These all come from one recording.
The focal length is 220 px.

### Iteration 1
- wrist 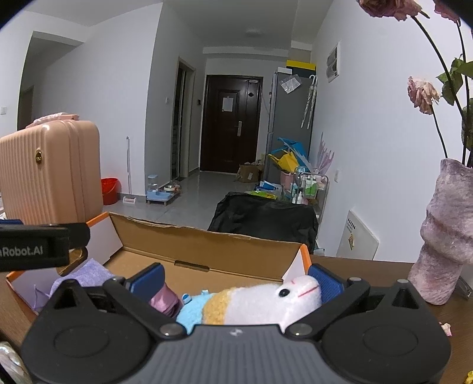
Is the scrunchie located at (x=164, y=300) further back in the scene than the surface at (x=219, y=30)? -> No
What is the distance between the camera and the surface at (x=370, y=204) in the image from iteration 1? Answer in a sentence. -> It's roughly 97 centimeters from the lens.

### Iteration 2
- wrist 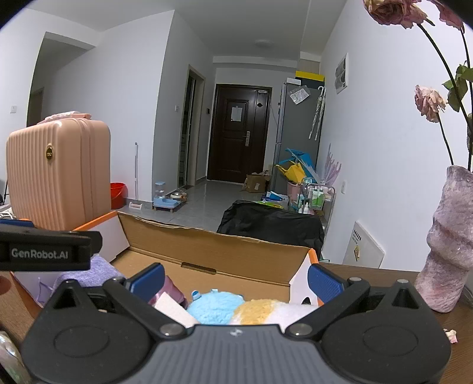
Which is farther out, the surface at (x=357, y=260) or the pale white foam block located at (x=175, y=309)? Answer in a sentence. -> I'd go with the surface at (x=357, y=260).
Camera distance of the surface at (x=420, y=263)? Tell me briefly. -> Somewhere near 54 centimeters.
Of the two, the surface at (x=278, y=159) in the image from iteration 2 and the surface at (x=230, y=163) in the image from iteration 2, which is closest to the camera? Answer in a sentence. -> Pretty sure it's the surface at (x=278, y=159) in the image from iteration 2.
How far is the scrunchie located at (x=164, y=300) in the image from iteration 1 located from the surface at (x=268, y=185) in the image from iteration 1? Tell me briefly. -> Somewhere around 259 centimeters.
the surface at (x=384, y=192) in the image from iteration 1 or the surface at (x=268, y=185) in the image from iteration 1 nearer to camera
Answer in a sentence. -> The nearer one is the surface at (x=384, y=192) in the image from iteration 1.
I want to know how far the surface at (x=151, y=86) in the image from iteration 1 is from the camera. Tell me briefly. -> Depth: 221 centimeters.
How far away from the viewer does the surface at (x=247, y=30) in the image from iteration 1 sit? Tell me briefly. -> Around 265 centimeters.
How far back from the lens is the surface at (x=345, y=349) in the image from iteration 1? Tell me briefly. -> Approximately 4 centimeters.
